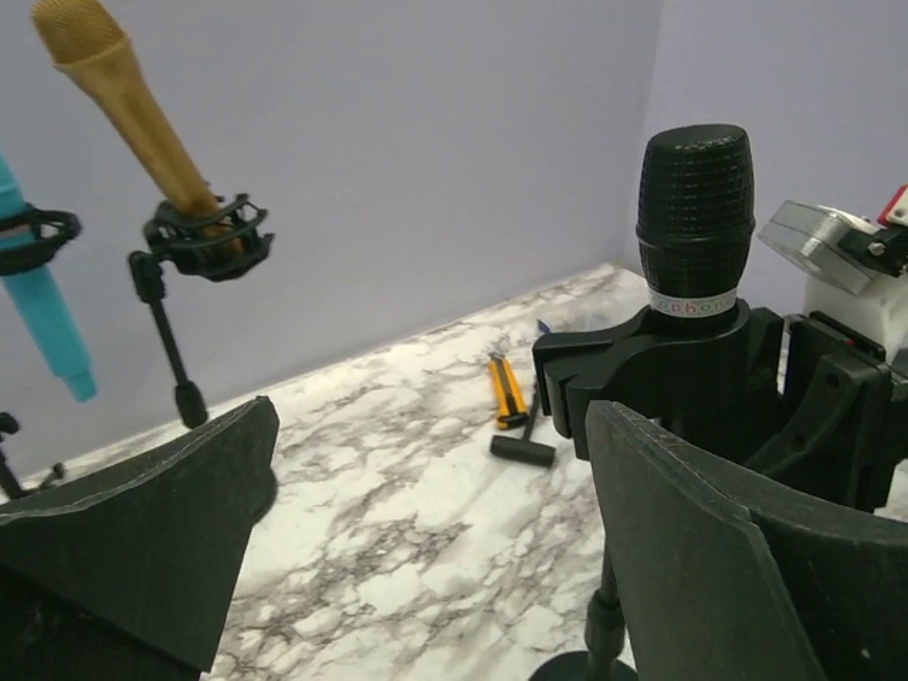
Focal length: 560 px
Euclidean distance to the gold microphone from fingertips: 14.1 inches
